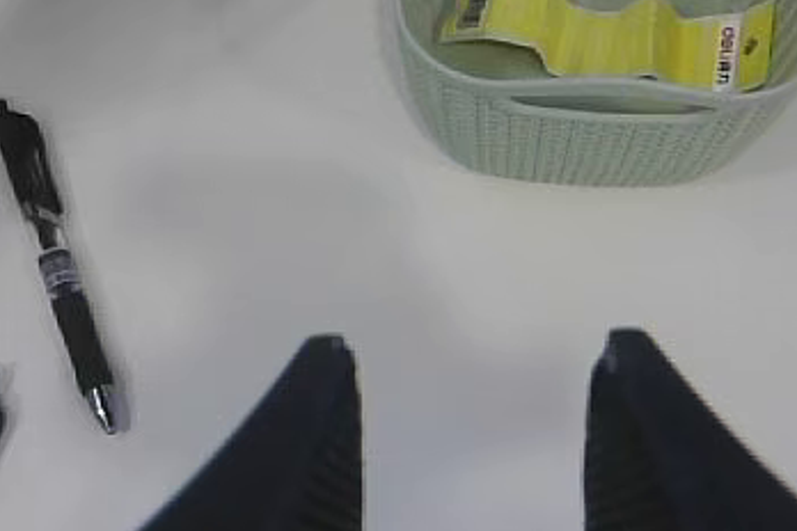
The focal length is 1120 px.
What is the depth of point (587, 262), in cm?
43.0
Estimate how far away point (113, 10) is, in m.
0.485
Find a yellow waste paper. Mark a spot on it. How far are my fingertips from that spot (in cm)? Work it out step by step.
Where the fingertips would meet: pixel (468, 364), depth ≈ 12.1 cm
Yellow waste paper: pixel (507, 3), depth ≈ 46.4 cm
Forward = object depth - fingertip depth = 46.4 - 12.1 = 34.3 cm
Right of the fingertips ≈ 1.3 cm
Down from the fingertips ≈ -7.8 cm
Total distance = sqrt(forward^2 + right^2 + down^2) = sqrt(34.3^2 + 1.3^2 + (-7.8)^2) = 35.2 cm
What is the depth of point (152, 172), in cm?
44.6
